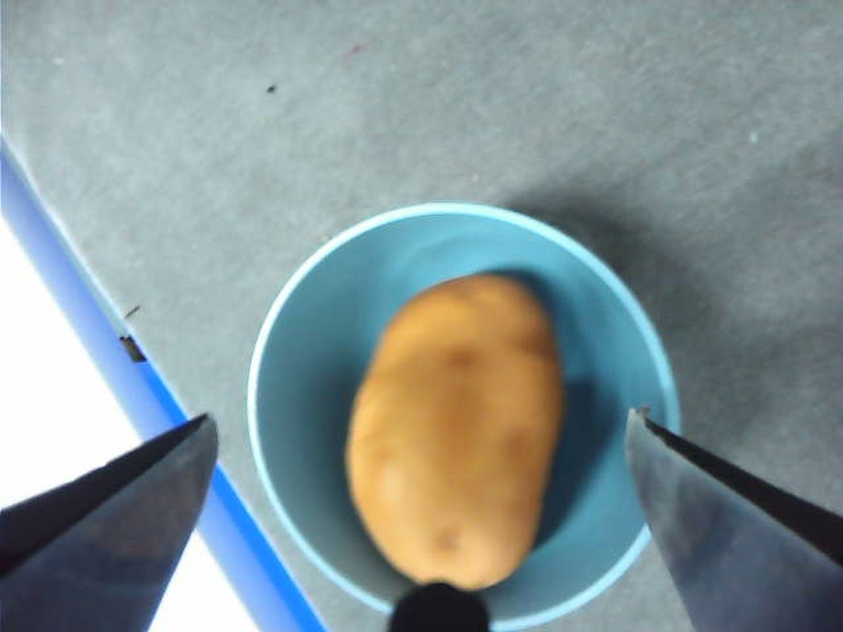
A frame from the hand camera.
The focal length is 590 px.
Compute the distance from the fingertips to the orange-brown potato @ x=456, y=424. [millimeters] 19 millimeters
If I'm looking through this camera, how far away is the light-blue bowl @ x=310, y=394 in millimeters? 193 millimeters
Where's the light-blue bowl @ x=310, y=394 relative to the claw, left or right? Left
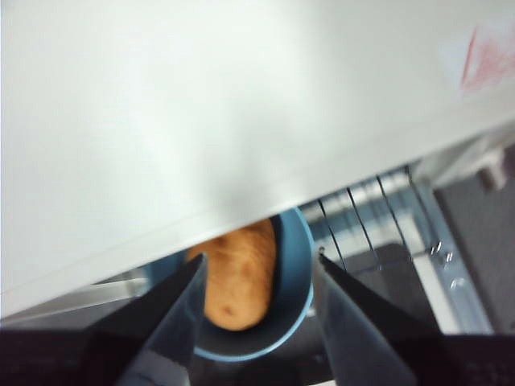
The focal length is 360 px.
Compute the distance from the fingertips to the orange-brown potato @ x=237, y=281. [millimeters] 111 millimeters
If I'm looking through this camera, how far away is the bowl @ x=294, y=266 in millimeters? 263 millimeters
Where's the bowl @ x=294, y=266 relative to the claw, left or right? Right
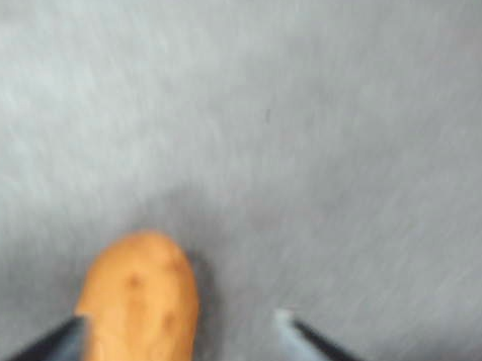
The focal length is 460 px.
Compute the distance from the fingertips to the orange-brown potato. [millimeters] 79 millimeters
